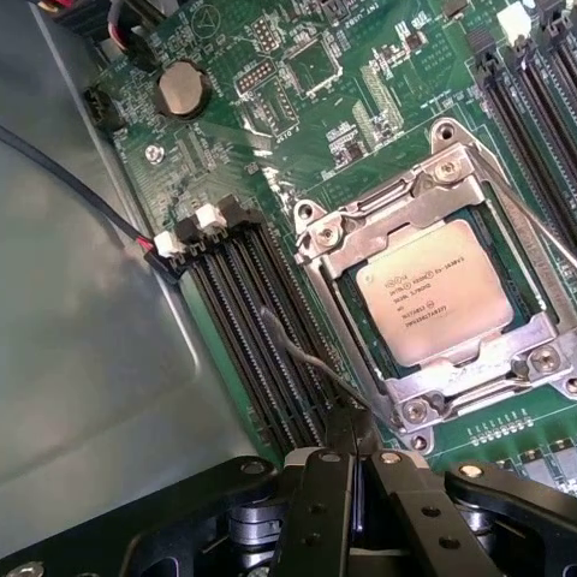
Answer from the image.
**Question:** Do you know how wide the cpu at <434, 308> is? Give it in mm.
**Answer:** ~43 mm

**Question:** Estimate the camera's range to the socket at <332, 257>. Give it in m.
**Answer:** ~0.169 m

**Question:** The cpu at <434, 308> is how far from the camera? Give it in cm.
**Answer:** ~15.9 cm

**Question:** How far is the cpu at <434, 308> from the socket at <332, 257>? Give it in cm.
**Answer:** ~4.0 cm

